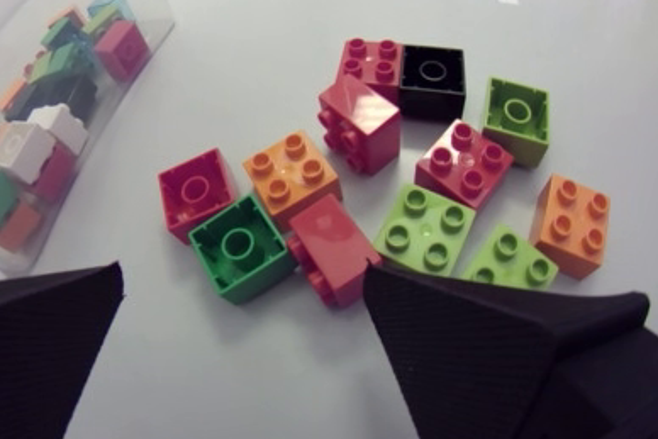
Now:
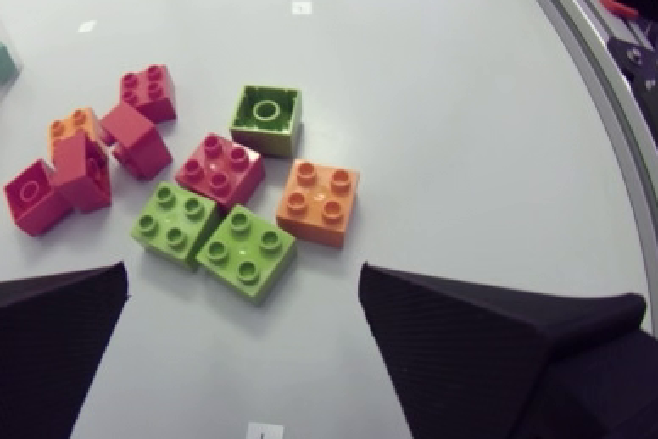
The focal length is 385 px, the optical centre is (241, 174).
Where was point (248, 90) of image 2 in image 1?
[494, 83]
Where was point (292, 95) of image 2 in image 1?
[542, 98]
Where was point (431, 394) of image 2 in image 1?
on the gripper
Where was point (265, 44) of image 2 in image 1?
[479, 31]
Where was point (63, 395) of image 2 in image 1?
on the gripper
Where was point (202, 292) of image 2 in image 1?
hidden
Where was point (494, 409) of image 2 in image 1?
on the gripper
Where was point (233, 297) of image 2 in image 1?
hidden
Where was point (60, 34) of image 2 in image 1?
out of view
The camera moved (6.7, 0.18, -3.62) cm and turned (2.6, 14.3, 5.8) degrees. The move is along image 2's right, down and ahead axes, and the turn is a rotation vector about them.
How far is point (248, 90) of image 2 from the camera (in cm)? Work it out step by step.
Match in image 1: (494, 83)
Lens distortion: too large to triangulate
Depth by eye ≈ 20.6 cm
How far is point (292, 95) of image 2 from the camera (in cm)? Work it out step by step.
Match in image 1: (542, 98)
Lens distortion: too large to triangulate
Depth by eye ≈ 20.1 cm
